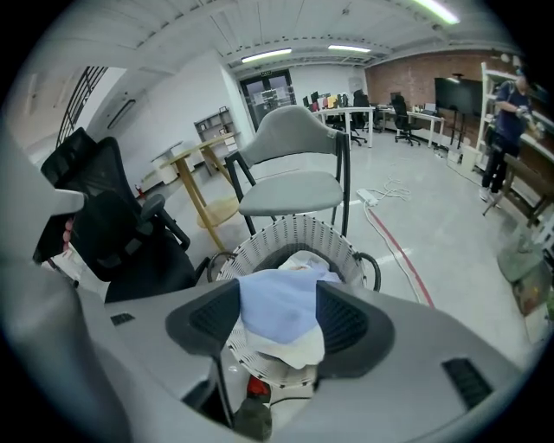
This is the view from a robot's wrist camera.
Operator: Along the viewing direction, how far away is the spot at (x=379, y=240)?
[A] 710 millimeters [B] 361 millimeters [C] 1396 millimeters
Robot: [A] 710 millimeters
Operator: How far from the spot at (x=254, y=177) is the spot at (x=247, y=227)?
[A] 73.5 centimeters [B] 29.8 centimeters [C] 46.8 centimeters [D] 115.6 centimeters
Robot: [D] 115.6 centimeters
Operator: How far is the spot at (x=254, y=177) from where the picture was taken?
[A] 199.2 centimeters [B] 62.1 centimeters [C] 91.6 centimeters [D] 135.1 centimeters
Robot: [A] 199.2 centimeters
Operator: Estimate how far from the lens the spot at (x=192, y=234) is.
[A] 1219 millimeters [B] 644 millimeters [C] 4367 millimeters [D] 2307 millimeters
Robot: [A] 1219 millimeters
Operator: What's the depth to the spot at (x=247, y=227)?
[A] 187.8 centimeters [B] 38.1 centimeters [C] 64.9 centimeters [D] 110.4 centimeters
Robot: [D] 110.4 centimeters
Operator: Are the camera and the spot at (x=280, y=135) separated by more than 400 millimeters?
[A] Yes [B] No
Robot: [A] Yes
